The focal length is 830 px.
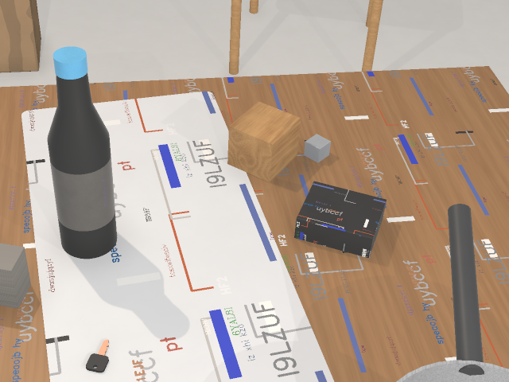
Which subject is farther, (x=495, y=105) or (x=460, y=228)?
(x=495, y=105)

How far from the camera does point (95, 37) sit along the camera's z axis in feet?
8.318

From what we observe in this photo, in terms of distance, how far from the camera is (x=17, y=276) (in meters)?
0.812

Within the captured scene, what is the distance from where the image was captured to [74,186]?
0.819 m

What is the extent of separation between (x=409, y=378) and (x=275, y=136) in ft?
1.260

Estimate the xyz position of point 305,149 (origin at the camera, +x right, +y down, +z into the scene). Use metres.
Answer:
(0.064, -0.052, 1.034)

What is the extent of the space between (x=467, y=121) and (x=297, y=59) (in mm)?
1421

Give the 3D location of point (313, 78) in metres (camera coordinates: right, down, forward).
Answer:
(0.084, -0.160, 1.181)

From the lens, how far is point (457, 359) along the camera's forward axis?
69.3 cm

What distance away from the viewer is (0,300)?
2.700 feet

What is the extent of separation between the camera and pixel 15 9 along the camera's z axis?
224.0 centimetres

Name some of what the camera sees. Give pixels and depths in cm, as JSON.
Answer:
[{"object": "block", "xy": [263, 141], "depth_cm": 96.5}, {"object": "cube", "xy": [316, 148], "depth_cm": 101.9}]

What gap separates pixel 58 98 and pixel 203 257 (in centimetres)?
23.5

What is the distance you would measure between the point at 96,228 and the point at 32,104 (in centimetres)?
31.1

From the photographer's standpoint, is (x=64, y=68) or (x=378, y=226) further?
(x=378, y=226)

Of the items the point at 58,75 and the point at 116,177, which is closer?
the point at 58,75

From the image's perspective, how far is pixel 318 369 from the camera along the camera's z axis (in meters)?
0.786

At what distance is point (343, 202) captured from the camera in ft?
3.047
